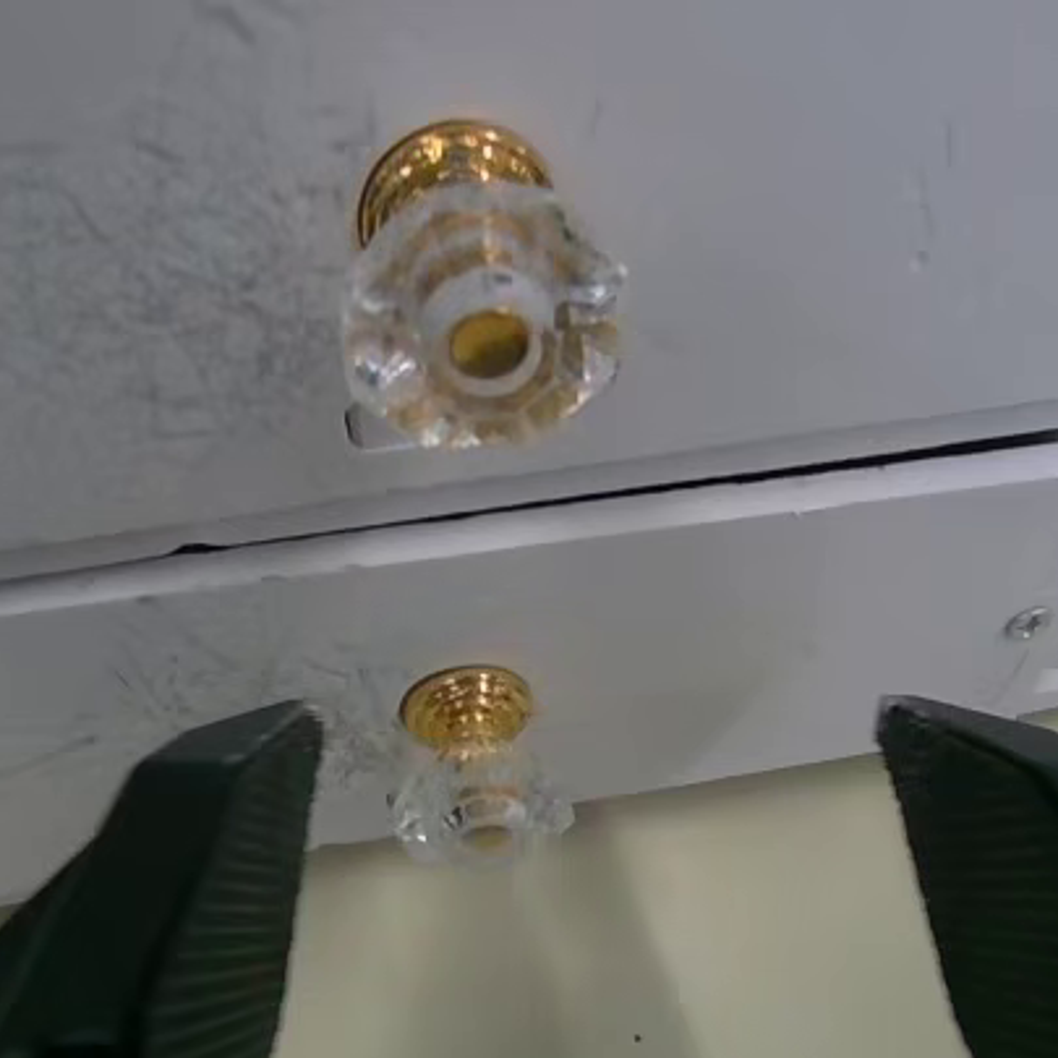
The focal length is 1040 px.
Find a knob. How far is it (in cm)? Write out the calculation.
Location: (479, 301)
Edges: (473, 444), (493, 126)
Size in the image = √((493 - 473)² + (444 - 126)²) = 319 px
Real size ≈ 2.1 cm
Depth = focal length × real size / size in the image = 1040 × 2.1 / 319 = 6.8 cm
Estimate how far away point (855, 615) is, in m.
0.11
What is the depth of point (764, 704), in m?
0.12
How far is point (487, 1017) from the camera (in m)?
0.13
